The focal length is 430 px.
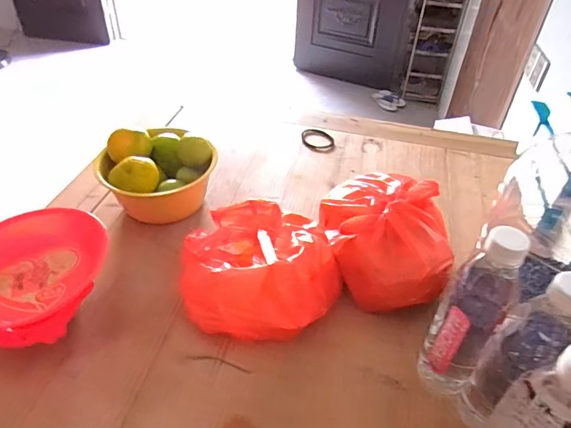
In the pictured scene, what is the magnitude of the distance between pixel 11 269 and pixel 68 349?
13.6cm

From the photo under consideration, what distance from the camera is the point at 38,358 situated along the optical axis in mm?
525

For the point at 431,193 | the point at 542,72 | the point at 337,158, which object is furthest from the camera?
the point at 542,72

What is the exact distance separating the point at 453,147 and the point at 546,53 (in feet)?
2.21

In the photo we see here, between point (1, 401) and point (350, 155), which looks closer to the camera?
point (1, 401)

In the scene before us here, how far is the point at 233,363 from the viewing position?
0.52 meters

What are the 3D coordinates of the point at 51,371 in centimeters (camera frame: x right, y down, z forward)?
(-27.7, 18.7, 51.4)

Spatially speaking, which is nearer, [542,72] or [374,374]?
[374,374]

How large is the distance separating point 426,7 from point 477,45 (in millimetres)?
796

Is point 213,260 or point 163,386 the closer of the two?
point 163,386

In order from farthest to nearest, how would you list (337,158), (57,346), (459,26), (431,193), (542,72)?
(459,26)
(542,72)
(337,158)
(431,193)
(57,346)

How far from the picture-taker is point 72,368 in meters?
0.52

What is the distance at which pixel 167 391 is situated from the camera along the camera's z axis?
49.5 centimetres

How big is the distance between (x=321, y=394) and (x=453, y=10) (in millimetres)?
2671

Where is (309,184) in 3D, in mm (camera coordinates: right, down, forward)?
(43, -53, 782)

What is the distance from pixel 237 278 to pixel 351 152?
0.44m

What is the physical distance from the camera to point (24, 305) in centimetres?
51.9

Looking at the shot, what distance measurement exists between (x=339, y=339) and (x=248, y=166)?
0.38 metres

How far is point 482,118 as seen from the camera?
1.72m

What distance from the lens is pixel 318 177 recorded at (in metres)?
0.80

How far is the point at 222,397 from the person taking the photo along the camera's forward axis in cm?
48.9

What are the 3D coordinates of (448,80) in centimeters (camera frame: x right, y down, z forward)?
(100.3, -82.8, 268.3)

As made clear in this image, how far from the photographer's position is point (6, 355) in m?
0.53
